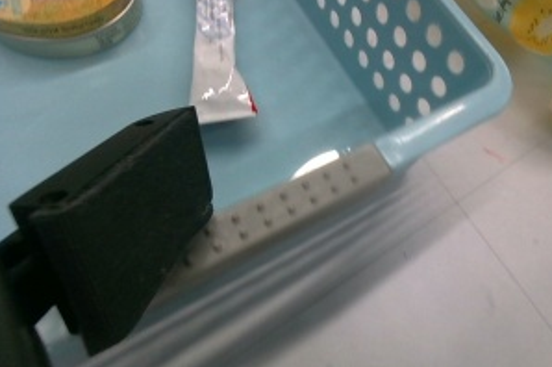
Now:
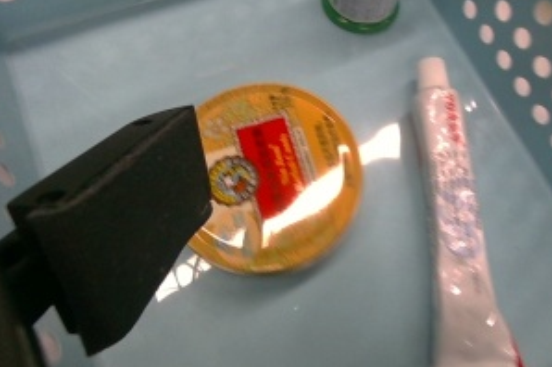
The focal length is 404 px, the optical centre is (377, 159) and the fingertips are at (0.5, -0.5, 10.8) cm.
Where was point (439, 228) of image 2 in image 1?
[197, 22]
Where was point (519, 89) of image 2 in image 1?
out of view
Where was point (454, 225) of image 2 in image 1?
[209, 20]
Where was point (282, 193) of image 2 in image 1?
out of view
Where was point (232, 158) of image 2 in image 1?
out of view
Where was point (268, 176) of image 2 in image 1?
out of view
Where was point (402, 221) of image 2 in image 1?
[182, 36]
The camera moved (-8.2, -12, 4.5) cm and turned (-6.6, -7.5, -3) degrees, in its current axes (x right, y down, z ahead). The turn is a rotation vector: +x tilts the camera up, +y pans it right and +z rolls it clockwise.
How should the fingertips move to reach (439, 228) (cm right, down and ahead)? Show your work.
Match in image 1: (197, 22)
Lens distortion: small
Corrected for the turn = (197, 22) rotated by (6.6, 7.5, 3) degrees = (259, -32)
Disparity in y = -32 - 228 = -260 px
Pixels from centre = -32 - 159 = -191 px
Depth = (focal length * move down - pixels from centre * move ahead) / disparity = (404 * (-12) - (-191) * 4.5) / (-260) = (-4848 - (-859.5)) / (-260) = -3988.5 / (-260) = 15.3 cm
Right of the camera = (x - centre x) * depth / focal length = (439 - 377) * 15.3 / 404 = 2.3 cm
Down from the camera = (y - centre y) * depth / focal length = (228 - 159) * 15.3 / 404 = 2.6 cm
Offset = (right, down, depth) - fingertips = (2.3, 2.6, 15.3) - (0.5, -0.5, 10.8) = (1.8, 3.1, 4.5) cm
Between the fingers? no
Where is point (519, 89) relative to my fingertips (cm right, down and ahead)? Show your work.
Match in image 1: out of view, so can't triangulate
Estimated depth: about 17.9 cm
Right of the camera = (x - centre x) * depth / focal length = (519 - 377) * 17.9 / 404 = 6.3 cm
Down from the camera = (y - centre y) * depth / focal length = (89 - 159) * 17.9 / 404 = -3.1 cm
Offset = (right, down, depth) - fingertips = (6.3, -3.1, 17.9) - (0.5, -0.5, 10.8) = (5.8, -2.6, 7.1) cm
Between the fingers? no
